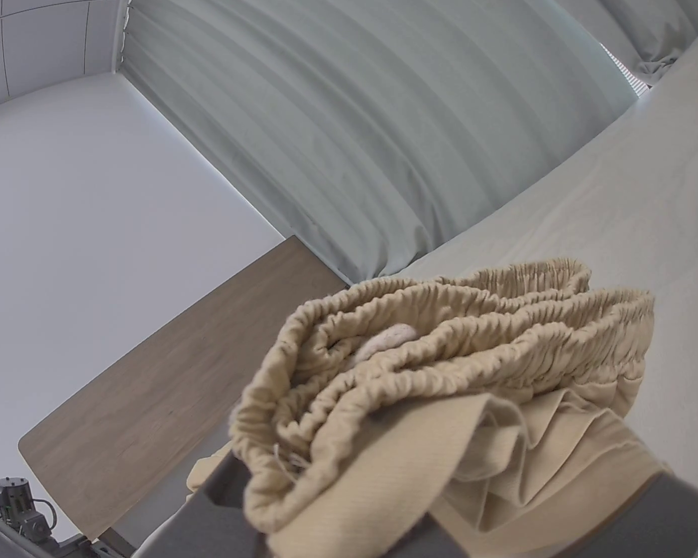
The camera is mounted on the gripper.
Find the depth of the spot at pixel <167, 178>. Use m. The camera is 1.115 meters from the spot at pixel <167, 178>.
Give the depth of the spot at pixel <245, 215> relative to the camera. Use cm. Somewhere near 131.5 centimeters.
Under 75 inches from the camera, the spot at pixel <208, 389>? yes
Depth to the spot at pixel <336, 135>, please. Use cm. The spot at pixel <336, 135> sits about 98.2 centimeters away.
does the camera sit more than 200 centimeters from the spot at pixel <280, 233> no
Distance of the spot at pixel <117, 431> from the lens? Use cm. 54.0 centimeters, roughly.
